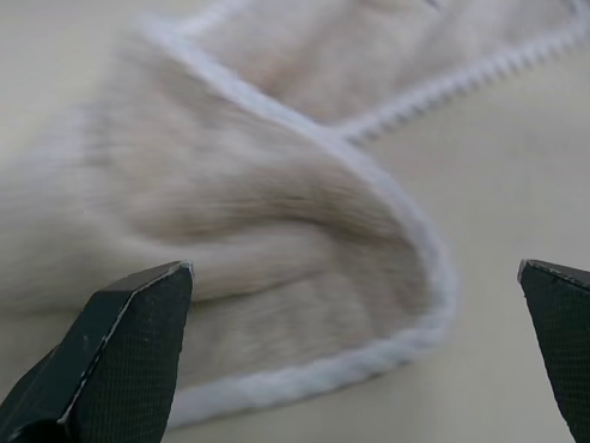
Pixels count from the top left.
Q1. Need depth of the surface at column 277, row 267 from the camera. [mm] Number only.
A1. 157

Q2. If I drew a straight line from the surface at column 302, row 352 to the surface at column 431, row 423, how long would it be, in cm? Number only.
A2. 4.1

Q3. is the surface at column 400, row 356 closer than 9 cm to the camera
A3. nope

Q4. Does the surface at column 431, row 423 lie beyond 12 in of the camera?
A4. nope

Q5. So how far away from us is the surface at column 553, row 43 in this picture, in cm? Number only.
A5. 25.1

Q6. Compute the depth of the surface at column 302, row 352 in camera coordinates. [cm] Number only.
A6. 14.1

